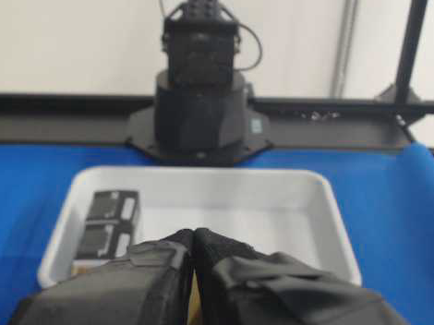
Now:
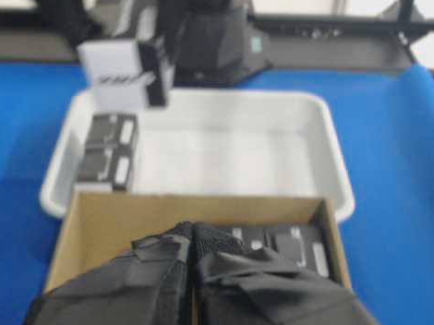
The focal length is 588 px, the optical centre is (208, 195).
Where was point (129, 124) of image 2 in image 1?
[131, 200]
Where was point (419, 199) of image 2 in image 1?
[426, 275]
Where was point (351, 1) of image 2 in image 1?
[348, 87]
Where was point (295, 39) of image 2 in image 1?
[295, 121]
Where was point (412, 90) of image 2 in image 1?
[412, 167]
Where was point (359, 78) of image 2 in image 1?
[359, 157]
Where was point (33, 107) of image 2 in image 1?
[36, 187]
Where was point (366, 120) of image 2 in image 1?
[368, 197]
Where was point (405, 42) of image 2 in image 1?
[404, 123]
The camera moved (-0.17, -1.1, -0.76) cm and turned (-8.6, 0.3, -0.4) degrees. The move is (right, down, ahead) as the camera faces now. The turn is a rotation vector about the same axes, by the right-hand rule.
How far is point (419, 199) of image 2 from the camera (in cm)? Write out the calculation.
Match in image 1: (426, 275)
Lens distortion: small
Corrected for the turn = (426, 275) rotated by (8.6, -0.3, 0.4) degrees = (420, 188)
Disparity in y = 188 − 199 = -11 px
Pixels from centre = 188 − 195 = -7 px
Depth = (focal length × move down − pixels from centre × move ahead) / disparity = (588 × (-1.1) − (-7) × (-0.76)) / (-11) = (-646.8 − 5.32) / (-11) = -652.12 / (-11) = 59.3 cm
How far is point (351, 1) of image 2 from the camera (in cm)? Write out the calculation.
Match in image 1: (348, 87)
Lens distortion: small
Corrected for the turn = (348, 87) rotated by (8.6, -0.3, 0.4) degrees = (351, -6)
Disparity in y = -6 − 1 = -7 px, too small to triangulate
Depth ≈ 151.1 cm
